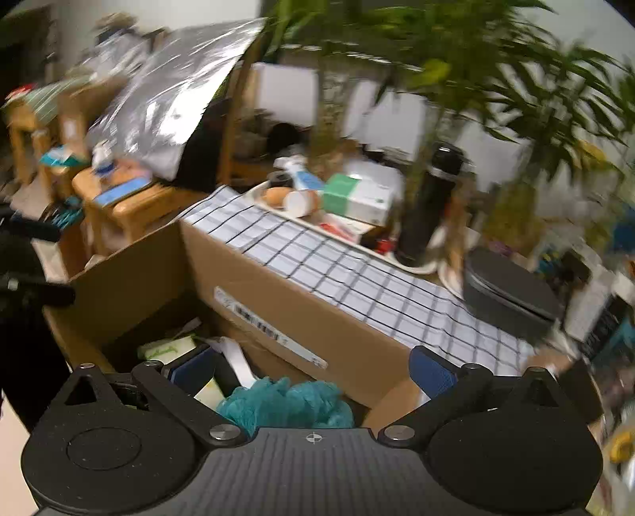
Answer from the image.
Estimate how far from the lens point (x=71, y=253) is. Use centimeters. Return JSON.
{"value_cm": 79.7}
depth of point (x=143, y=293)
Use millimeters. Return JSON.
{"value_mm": 258}
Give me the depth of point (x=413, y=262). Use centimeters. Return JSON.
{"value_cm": 54.6}
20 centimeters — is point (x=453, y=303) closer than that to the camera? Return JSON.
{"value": false}
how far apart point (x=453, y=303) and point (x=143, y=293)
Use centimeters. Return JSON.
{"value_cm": 47.9}
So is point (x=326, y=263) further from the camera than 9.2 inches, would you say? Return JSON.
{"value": true}
